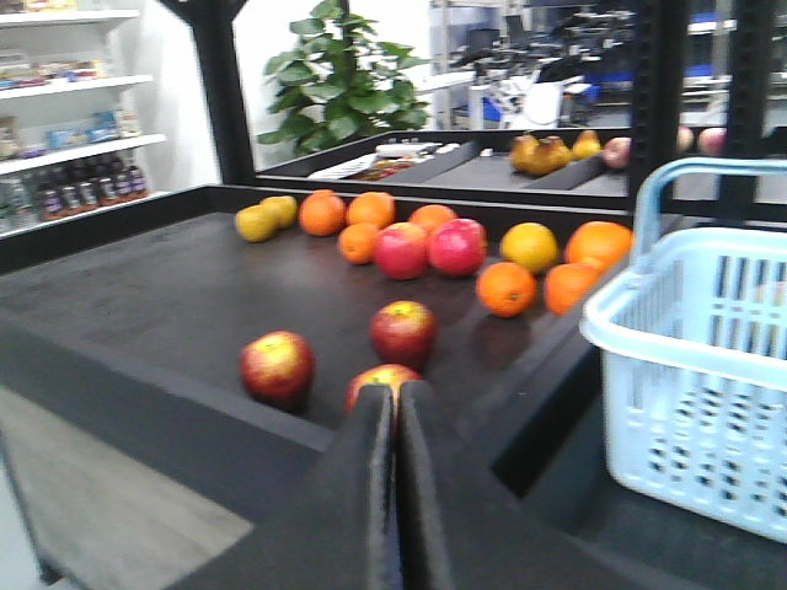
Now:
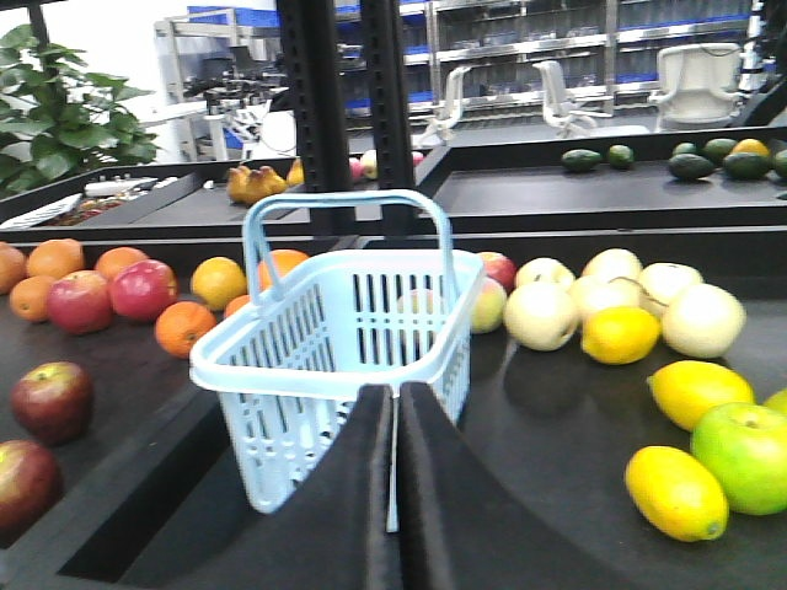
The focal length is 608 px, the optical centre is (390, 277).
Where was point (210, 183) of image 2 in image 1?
[489, 151]
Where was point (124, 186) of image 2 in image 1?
[411, 149]
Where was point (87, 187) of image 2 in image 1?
[378, 148]
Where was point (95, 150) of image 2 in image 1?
[372, 115]
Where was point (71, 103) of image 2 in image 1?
[360, 71]
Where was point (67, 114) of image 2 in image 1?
[356, 81]
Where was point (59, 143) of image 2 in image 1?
[349, 107]
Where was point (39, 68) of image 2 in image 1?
[339, 37]
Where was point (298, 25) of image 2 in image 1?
out of view
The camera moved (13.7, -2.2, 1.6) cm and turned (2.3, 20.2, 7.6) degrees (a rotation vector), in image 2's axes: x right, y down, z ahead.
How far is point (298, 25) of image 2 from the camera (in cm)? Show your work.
Match in image 1: out of view, so can't triangulate
Estimated depth ≈ 94.2 cm
